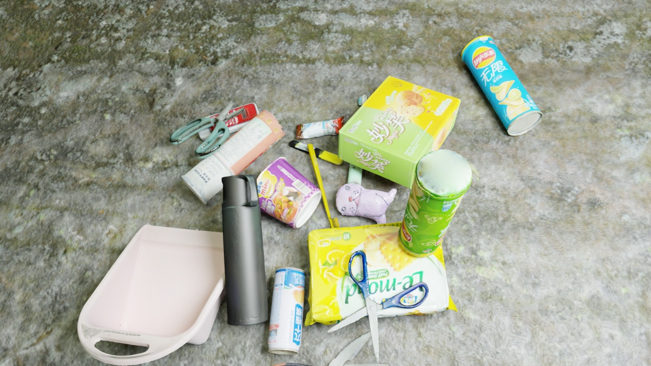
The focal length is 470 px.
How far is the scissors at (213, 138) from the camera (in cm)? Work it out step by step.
Opposite edges: (177, 144), (241, 108)
True span parallel to the image plane: about 15.1 cm
Span in pixels = sqrt((241 - 177)^2 + (144 - 108)^2) = 73 px
Distance from the camera = focal length * true span / span in pixels = 470 * 15.1 / 73 = 97.2 cm
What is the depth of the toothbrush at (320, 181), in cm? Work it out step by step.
Opposite edges: (308, 144), (335, 228)
True span parallel to the image plane: about 16.9 cm
Span in pixels = sqrt((335 - 308)^2 + (228 - 144)^2) = 88 px
Distance from the camera = focal length * true span / span in pixels = 470 * 16.9 / 88 = 90.3 cm
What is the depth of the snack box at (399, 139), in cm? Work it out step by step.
Opposite edges: (355, 111), (440, 146)
True span parallel to the image plane: about 17.4 cm
Span in pixels = sqrt((440 - 355)^2 + (146 - 111)^2) = 92 px
Distance from the camera = focal length * true span / span in pixels = 470 * 17.4 / 92 = 88.9 cm
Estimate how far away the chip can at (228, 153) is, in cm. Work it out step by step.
Opposite edges: (192, 191), (275, 119)
True span parallel to the image plane: about 22.0 cm
Span in pixels = sqrt((275 - 192)^2 + (191 - 119)^2) = 110 px
Distance from the camera = focal length * true span / span in pixels = 470 * 22.0 / 110 = 94.0 cm
